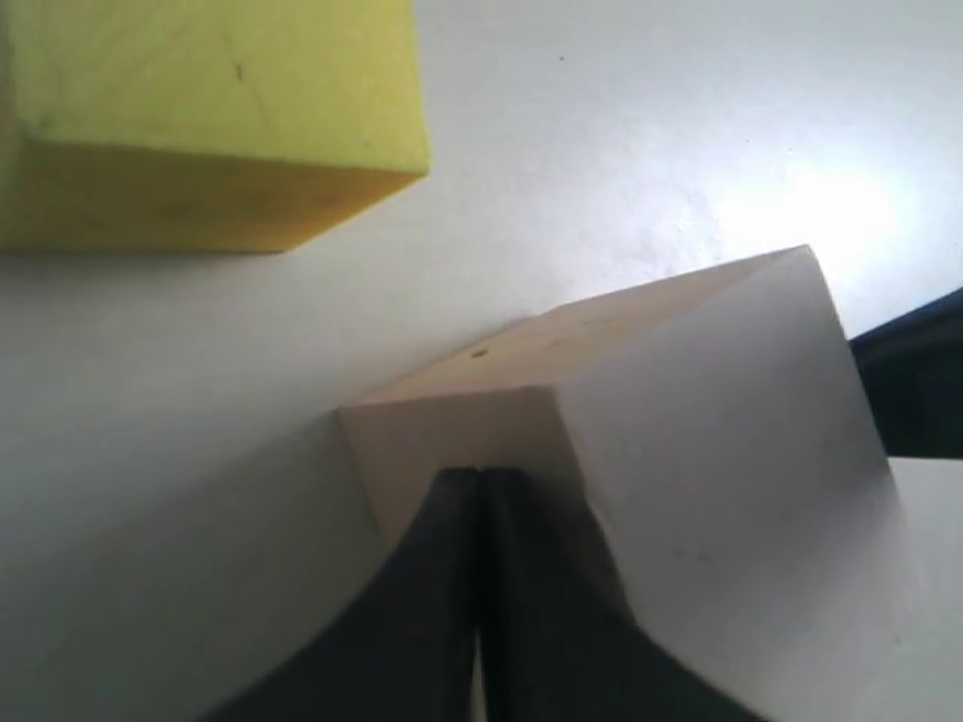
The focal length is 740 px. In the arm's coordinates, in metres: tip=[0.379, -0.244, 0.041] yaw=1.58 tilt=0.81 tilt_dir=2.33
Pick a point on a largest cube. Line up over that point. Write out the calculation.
Largest cube: at (694, 405)
Spot straight below the gripper: (320, 501)
Error right in the picture ≈ 0.029 m
Error up in the picture ≈ 0.020 m
Picture right, in the arm's axes = (cos(yaw), sin(yaw)) = (cos(1.58), sin(1.58)) = (-0.009, 1.000)
Picture up, in the arm's axes = (-sin(yaw), cos(yaw)) = (-1.000, -0.009)
Move = error right * picture right + error up * picture up = 0.029 * (-0.009, 1.000) + 0.020 * (-1.000, -0.009) = (-0.020, 0.029) m
Target = tip + move = (0.379, -0.244) + (-0.020, 0.029) = (0.359, -0.215) m
Distance to move = sqrt((-0.020)^2 + 0.029^2) = 0.035 m
Lined up before the move (within 0.02 m)? 0.035 >= 0.02, so no
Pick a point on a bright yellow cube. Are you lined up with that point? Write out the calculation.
Bright yellow cube: at (169, 124)
Spot straight below the gripper: (320, 501)
Error right in the picture ≈ -0.052 m
Error up in the picture ≈ 0.054 m
Picture right, in the arm's axes = (cos(yaw), sin(yaw)) = (cos(1.58), sin(1.58)) = (-0.009, 1.000)
Picture up, in the arm's axes = (-sin(yaw), cos(yaw)) = (-1.000, -0.009)
Move = error right * picture right + error up * picture up = -0.052 * (-0.009, 1.000) + 0.054 * (-1.000, -0.009) = (-0.054, -0.052) m
Target = tip + move = (0.379, -0.244) + (-0.054, -0.052) = (0.325, -0.296) m
Distance to move = sqrt((-0.054)^2 + (-0.052)^2) = 0.075 m
Lined up (within 0.02 m)? 0.075 >= 0.02, so no
